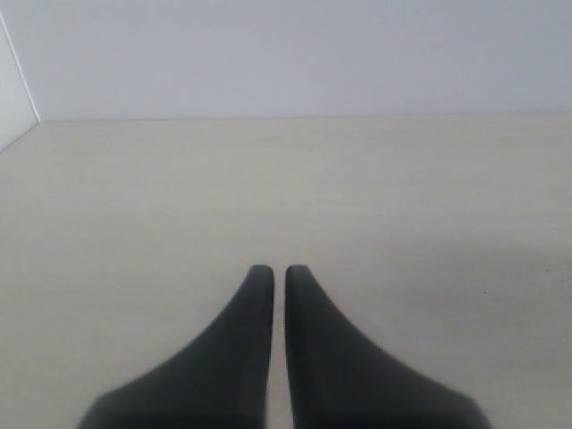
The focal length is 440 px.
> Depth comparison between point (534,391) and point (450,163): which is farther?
Point (450,163).
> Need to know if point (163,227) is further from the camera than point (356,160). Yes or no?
No.
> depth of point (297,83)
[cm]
65.9cm.
